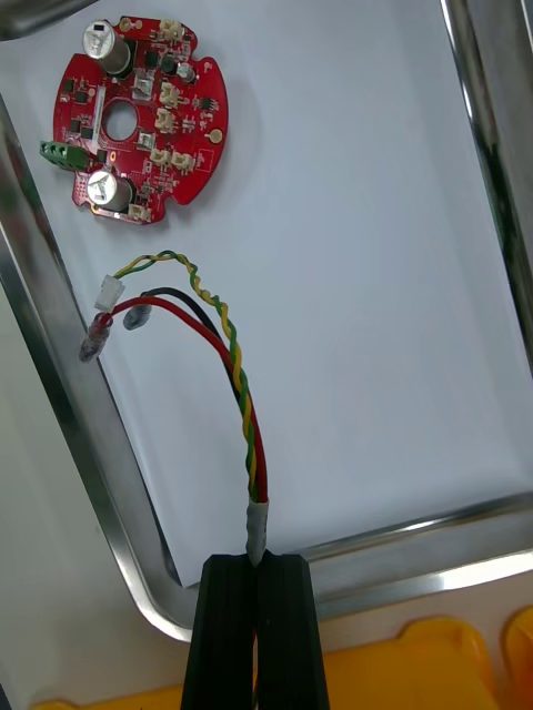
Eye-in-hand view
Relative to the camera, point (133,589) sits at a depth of 226 mm.
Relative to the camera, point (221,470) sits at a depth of 240 mm.
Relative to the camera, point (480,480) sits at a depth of 233 mm.
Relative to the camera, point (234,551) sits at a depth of 248 mm.
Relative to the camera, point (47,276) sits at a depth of 215 mm.
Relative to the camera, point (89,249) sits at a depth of 225 mm.
